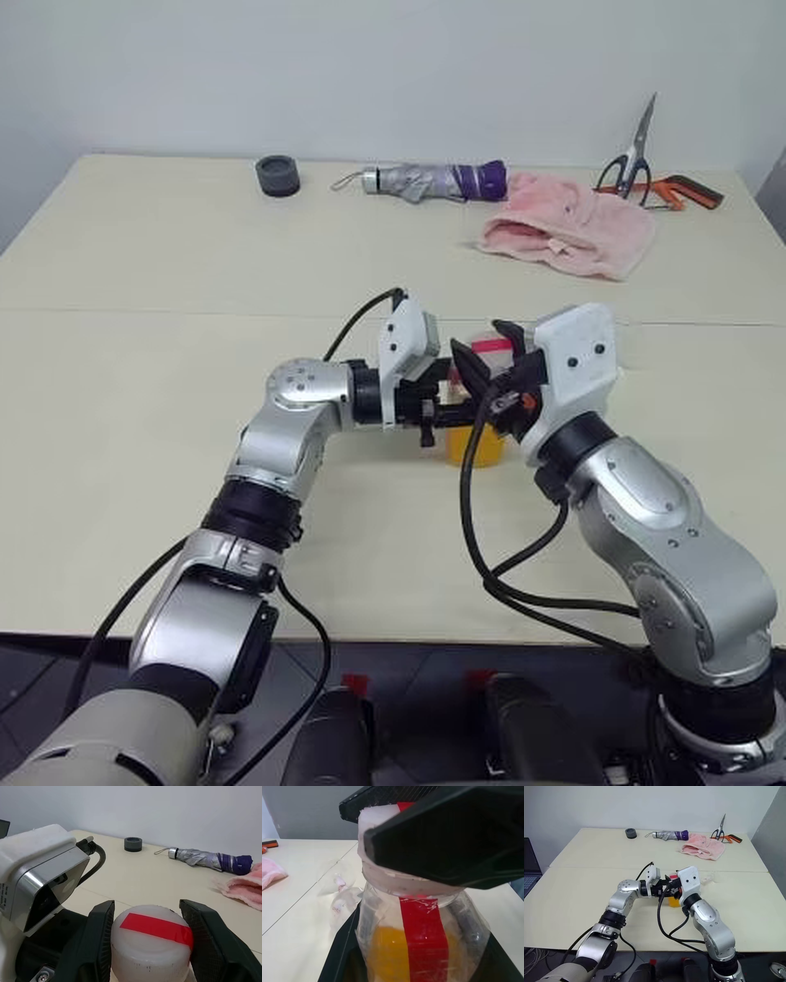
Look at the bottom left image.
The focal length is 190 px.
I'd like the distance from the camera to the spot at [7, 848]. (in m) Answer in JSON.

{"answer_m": 0.082}

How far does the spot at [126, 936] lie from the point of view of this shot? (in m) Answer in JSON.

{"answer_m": 0.080}

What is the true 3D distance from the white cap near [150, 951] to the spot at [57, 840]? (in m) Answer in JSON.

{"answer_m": 0.073}

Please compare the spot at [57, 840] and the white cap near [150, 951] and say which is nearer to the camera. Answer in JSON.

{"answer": "white cap near [150, 951]"}

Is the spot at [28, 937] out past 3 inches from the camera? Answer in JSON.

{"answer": true}

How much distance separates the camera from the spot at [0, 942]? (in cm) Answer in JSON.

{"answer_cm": 10.6}

